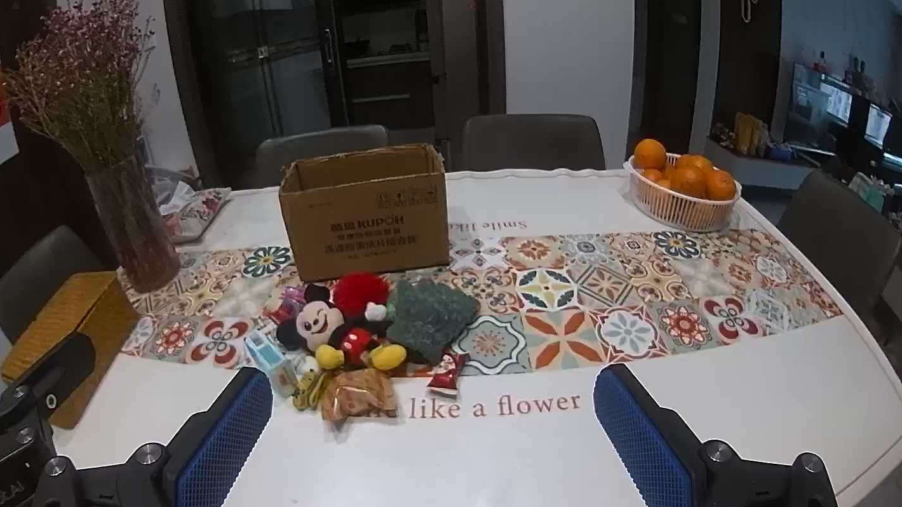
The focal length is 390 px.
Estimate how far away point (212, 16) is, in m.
1.456
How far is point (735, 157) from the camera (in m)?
1.980
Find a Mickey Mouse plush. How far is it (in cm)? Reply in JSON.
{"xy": [342, 330], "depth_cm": 44.5}
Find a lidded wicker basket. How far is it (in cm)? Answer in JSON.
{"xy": [110, 324], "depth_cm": 45.8}
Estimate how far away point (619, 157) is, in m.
1.709
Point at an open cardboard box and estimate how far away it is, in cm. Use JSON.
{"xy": [366, 218], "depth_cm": 54.2}
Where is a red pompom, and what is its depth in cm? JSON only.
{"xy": [361, 293], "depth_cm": 48.6}
